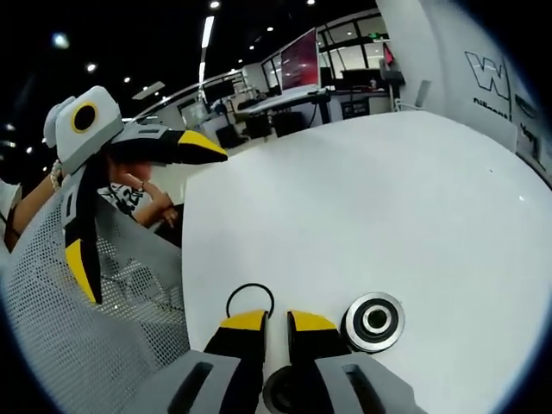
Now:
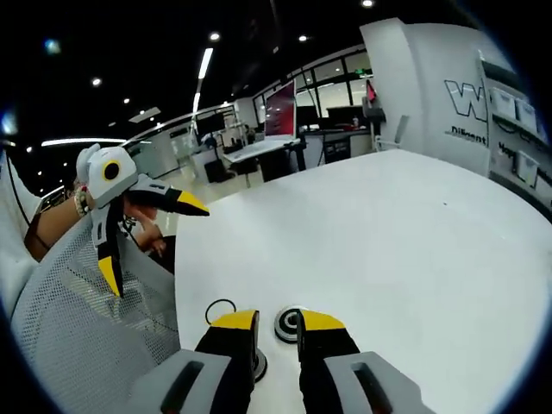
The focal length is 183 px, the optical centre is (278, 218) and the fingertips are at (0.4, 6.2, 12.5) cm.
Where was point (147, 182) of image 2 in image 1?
[136, 128]
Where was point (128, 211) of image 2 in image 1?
[115, 177]
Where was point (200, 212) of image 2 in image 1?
[213, 156]
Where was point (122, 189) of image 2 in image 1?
[100, 142]
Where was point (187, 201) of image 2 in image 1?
[192, 141]
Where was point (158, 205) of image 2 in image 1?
[152, 158]
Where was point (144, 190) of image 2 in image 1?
[131, 139]
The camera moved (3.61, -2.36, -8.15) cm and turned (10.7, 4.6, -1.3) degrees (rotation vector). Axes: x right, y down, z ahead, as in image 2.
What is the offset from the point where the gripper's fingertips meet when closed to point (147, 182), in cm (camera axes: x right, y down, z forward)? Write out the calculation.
In image 1: (136, 128)
Lens distortion: too large to triangulate
Estimated depth ≈ 21.1 cm
Right of the camera ≈ -18.8 cm
Down from the camera ≈ -5.2 cm
From the fingertips = (right, down, depth) - fingertips = (-18.8, -5.2, 21.1) - (0.4, 6.2, 12.5) = (-19.2, -11.4, 8.6) cm
Between the fingers? no
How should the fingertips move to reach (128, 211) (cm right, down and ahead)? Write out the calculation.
In image 1: (115, 177)
Lens distortion: too large to triangulate
Estimated depth ≈ 21.2 cm
Right of the camera ≈ -23.2 cm
Down from the camera ≈ -1.1 cm
From the fingertips = (right, down, depth) - fingertips = (-23.2, -1.1, 21.2) - (0.4, 6.2, 12.5) = (-23.6, -7.3, 8.7) cm
Between the fingers? no
